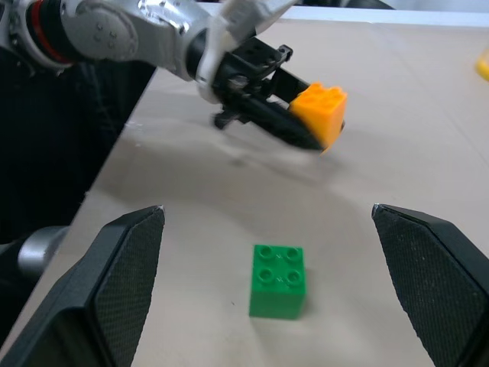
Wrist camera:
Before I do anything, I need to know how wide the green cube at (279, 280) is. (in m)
About 0.03 metres.
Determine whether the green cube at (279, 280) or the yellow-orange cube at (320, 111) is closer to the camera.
The green cube.
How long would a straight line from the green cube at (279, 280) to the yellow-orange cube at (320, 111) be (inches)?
About 5 inches.
